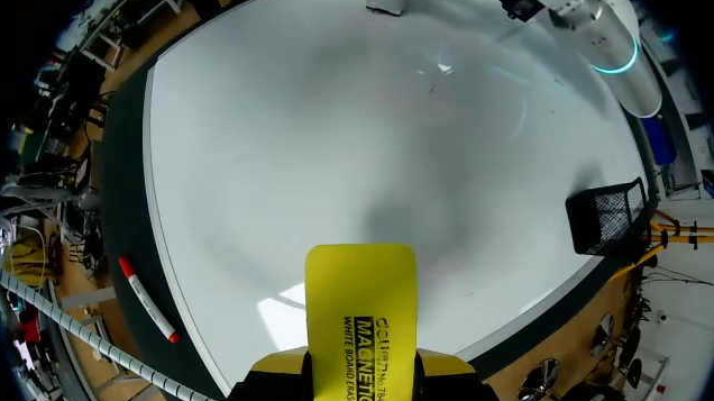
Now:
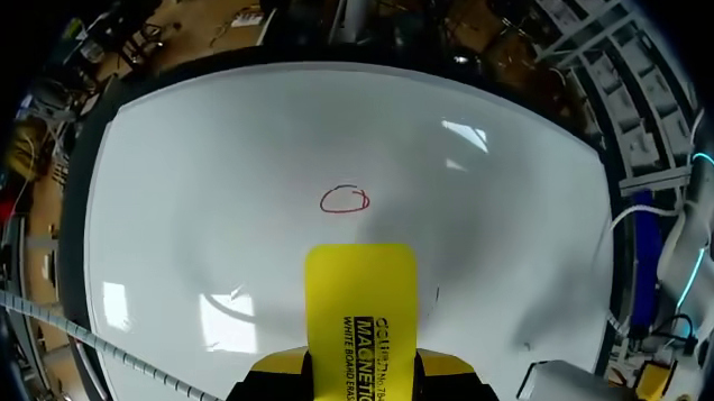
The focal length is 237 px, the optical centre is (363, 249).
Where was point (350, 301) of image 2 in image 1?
moved
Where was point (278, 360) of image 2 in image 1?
on the gripper
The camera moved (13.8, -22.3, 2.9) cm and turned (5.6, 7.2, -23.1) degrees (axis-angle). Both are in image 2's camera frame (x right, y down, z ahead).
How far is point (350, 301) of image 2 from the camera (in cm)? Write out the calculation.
In image 1: it moved, so can't triangulate
Estimated depth ≈ 9.2 cm
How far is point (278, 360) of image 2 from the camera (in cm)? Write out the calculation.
In image 1: it moves with the camera, so can't triangulate
Estimated depth ≈ 8.2 cm
